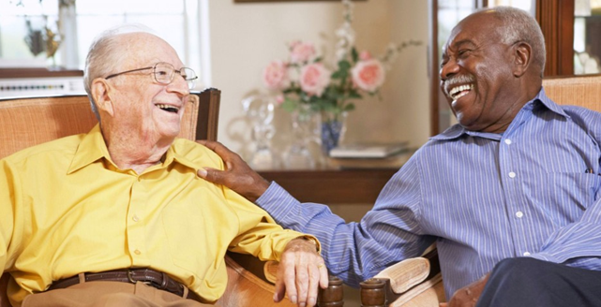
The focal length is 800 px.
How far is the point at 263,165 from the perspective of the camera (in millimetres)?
4024

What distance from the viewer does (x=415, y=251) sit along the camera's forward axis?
2.20m

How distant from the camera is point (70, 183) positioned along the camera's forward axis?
6.23 feet

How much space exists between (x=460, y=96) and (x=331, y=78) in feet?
6.94

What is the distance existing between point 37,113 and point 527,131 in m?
1.30

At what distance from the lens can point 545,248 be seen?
1.89 metres

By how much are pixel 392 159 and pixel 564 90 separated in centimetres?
148

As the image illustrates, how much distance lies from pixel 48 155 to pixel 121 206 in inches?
8.5

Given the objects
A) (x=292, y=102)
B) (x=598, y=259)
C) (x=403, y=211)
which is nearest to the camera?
(x=598, y=259)

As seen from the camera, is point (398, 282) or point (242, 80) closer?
point (398, 282)

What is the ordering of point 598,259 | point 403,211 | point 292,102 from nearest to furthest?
1. point 598,259
2. point 403,211
3. point 292,102

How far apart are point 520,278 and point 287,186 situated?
2.24 m

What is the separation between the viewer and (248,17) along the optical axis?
4418 mm

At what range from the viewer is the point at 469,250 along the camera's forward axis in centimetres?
200

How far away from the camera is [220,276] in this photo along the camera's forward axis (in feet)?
6.54

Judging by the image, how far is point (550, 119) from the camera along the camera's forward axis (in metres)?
2.08

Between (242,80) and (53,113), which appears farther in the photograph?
(242,80)

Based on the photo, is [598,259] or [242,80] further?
[242,80]

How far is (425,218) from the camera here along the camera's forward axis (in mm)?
2078

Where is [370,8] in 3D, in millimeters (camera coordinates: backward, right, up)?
(-4404, 386, 794)

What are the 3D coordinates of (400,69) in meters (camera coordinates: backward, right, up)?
(-4.40, 0.55, 0.46)

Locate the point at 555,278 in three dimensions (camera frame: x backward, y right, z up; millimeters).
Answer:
(-1564, 497, -244)

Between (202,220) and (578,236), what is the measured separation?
0.88 meters
